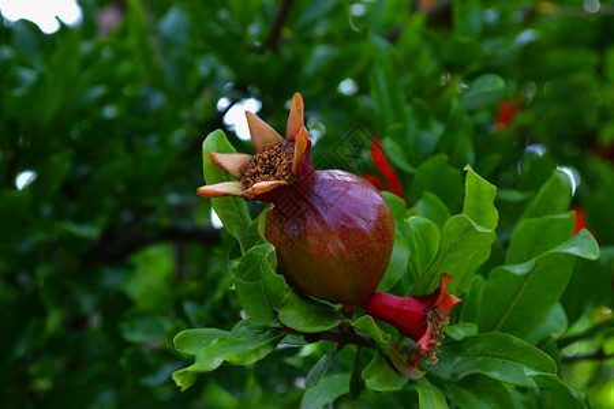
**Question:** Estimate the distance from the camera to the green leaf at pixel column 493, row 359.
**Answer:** 0.358 meters

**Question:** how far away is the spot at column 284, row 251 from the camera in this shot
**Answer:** 0.329 meters

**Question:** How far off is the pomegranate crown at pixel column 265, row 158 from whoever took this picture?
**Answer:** 0.334 meters

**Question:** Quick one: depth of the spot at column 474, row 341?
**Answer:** 0.367 meters

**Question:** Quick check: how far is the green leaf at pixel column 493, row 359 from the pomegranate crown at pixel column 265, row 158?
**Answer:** 0.106 meters

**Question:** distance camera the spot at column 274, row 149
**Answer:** 0.336 meters

